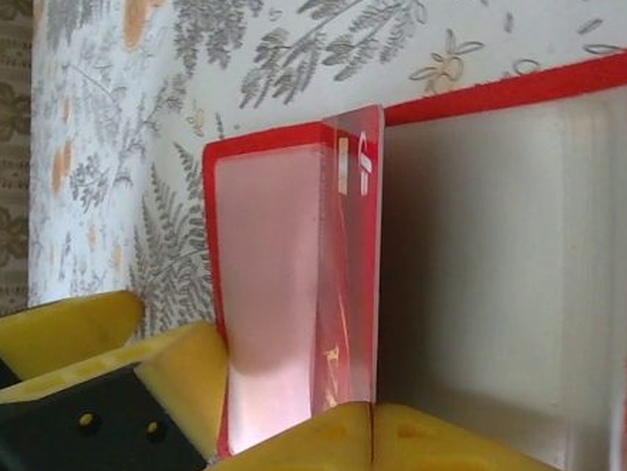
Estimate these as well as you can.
distance from camera to the red credit card seen at (357, 255)?
a) 0.055 m b) 0.027 m c) 0.112 m d) 0.013 m
c) 0.112 m
So how far away from us is the point at (127, 350) in this picture?
a) 0.086 m b) 0.168 m
b) 0.168 m
At what distance from the camera does the point at (81, 356) appear?
a) 0.175 m b) 0.254 m
b) 0.254 m
